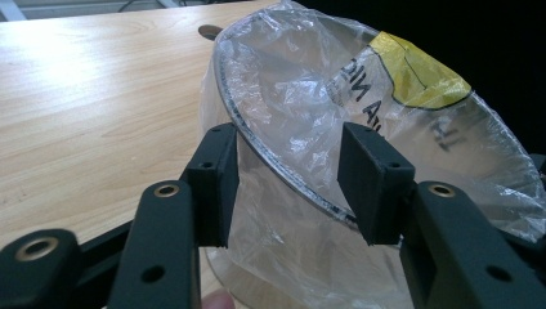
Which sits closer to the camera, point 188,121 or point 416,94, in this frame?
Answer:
point 416,94
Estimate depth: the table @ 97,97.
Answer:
28.9 centimetres
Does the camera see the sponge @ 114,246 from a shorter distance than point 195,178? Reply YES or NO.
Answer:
I can't see the sponge here.
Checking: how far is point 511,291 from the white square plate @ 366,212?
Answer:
I can't find the white square plate in this picture.
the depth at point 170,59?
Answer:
36.6 centimetres
